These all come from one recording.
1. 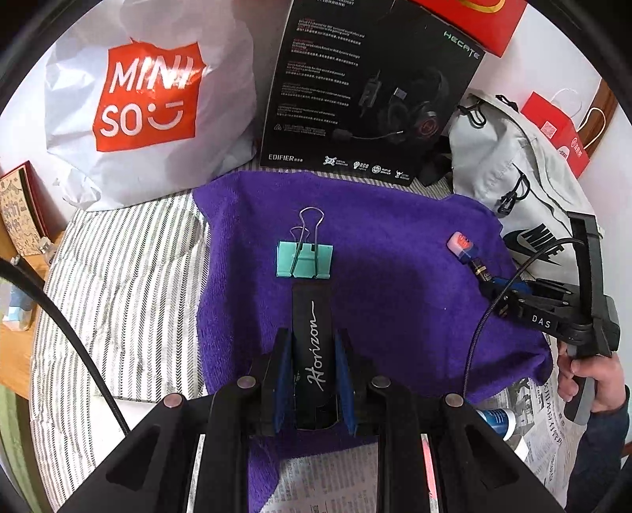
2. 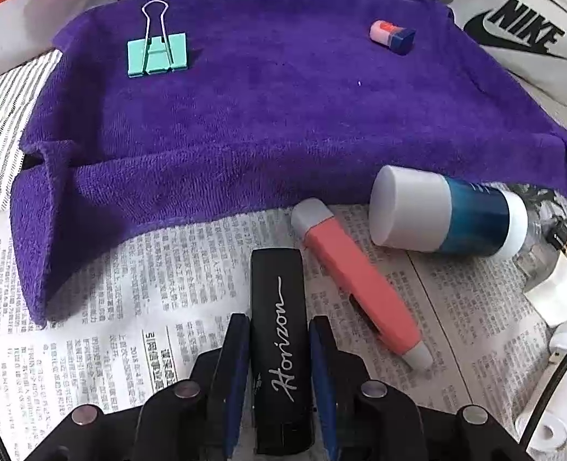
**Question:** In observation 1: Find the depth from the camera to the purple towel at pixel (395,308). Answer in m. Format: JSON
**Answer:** {"value_m": 0.194}

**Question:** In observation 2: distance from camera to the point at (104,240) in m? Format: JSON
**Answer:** {"value_m": 0.132}

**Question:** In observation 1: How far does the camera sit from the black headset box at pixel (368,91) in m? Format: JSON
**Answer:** {"value_m": 0.189}

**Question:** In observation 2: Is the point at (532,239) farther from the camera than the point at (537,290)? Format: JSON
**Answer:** {"value": true}

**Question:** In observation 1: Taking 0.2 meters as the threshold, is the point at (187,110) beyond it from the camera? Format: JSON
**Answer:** {"value": false}

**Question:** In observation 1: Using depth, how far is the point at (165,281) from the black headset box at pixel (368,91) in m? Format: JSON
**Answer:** {"value_m": 0.257}

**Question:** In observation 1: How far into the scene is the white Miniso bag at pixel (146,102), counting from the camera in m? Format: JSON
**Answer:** {"value_m": 0.101}

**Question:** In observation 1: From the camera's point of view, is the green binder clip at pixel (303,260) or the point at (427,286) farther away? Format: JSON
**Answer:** {"value": "point at (427,286)"}

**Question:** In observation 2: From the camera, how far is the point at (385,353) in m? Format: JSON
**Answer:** {"value_m": 0.126}

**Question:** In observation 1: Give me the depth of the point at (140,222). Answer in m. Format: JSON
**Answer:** {"value_m": 0.186}

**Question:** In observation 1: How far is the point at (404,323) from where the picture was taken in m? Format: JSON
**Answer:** {"value_m": 0.188}

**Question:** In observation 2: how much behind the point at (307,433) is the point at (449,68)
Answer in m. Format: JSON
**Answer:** {"value_m": 0.156}

